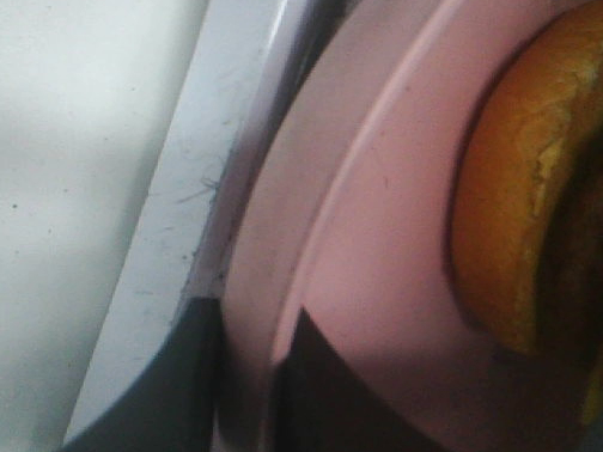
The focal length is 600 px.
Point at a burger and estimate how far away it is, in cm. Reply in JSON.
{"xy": [527, 195], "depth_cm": 11.7}
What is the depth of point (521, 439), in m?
0.154
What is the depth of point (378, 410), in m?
0.076
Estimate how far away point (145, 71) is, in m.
0.174
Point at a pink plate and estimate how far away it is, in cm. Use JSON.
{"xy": [383, 220], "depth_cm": 11.5}
